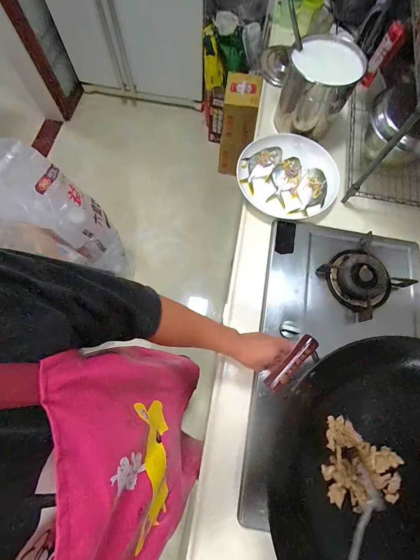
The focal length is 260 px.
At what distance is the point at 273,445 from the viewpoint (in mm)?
550

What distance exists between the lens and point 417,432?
1.668 feet

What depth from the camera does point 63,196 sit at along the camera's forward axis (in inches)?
40.50

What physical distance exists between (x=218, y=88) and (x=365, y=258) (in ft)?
5.029

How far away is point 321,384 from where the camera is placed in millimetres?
551

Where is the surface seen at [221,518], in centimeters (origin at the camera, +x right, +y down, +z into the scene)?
(2.4, 48.2, 53.5)

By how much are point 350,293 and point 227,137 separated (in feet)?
4.127

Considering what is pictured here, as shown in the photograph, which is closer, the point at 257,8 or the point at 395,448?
the point at 395,448

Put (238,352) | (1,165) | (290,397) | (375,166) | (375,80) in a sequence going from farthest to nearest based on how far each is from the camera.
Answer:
(1,165), (375,80), (375,166), (290,397), (238,352)

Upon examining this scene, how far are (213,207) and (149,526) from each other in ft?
6.522

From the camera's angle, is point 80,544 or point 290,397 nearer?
point 80,544

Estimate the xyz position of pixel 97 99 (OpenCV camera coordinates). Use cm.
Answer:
(-87.9, -142.7, 201.5)

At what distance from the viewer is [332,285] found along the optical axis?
2.230ft

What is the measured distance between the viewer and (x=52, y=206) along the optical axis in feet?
3.330

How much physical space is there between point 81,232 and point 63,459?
1101mm

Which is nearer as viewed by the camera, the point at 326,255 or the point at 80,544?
the point at 80,544

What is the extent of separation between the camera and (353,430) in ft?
1.687

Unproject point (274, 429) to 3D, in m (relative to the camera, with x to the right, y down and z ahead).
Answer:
(0.138, 0.318, 0.561)

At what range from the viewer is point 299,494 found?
50.6 cm

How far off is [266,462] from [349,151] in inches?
34.29

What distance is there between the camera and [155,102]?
6.336 feet

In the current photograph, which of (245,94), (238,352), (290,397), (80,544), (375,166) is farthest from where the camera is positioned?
(245,94)

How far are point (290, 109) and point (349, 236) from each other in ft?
1.424
